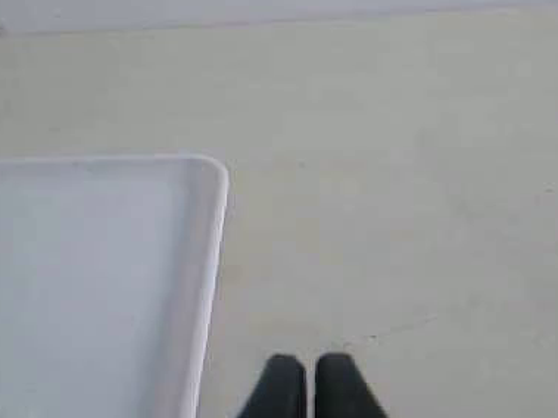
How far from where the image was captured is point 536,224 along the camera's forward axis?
1.346ft

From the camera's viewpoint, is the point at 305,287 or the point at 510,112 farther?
the point at 510,112

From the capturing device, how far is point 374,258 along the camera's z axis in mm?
395

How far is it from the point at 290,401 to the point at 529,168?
1.299 ft

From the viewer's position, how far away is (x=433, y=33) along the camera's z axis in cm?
63.2

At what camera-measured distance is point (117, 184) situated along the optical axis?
0.468 meters

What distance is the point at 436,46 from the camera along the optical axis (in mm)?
609

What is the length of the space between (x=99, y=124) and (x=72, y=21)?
0.579ft

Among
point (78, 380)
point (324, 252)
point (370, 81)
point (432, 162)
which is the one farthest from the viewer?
point (370, 81)

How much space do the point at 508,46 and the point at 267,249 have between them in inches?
12.65

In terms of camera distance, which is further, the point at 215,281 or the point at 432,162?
the point at 432,162

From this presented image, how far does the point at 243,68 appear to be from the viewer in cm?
59.5

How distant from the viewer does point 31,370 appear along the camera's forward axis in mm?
347

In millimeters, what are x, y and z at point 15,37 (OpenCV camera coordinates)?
(-236, -154, 670)

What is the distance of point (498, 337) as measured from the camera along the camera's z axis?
1.126 ft

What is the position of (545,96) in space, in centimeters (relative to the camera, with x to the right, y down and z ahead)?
(19.7, -8.3, 53.0)

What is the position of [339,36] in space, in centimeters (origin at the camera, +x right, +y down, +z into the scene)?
(5.3, -15.3, 64.0)

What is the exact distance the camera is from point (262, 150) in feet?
1.612

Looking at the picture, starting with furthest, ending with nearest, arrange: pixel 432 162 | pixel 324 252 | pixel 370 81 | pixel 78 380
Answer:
pixel 370 81 → pixel 432 162 → pixel 324 252 → pixel 78 380

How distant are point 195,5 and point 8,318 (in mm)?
374

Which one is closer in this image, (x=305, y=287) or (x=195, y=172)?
(x=305, y=287)

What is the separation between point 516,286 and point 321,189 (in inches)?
5.35

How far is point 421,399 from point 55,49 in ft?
1.545
